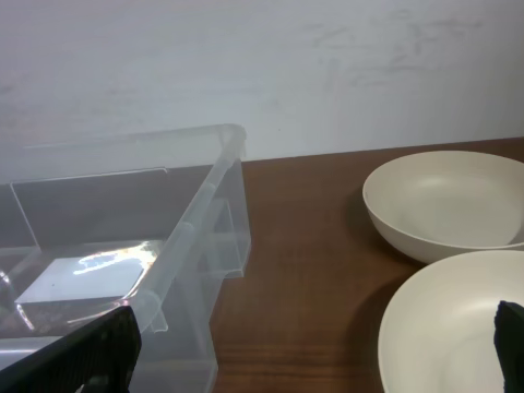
**Question:** How far is the container at (112, 229) laterally from where the fingertips are? Round it.
**Answer:** 24 centimeters to the left.

**Question:** How far are the pincers' tips from the white bowl at (457, 202)? Round it.
**Answer:** 39 centimeters.

**Question:** How much more must the gripper move forward for its fingers to be level with the container at (112, 229)? Round it.
**Answer:** 31 centimeters.

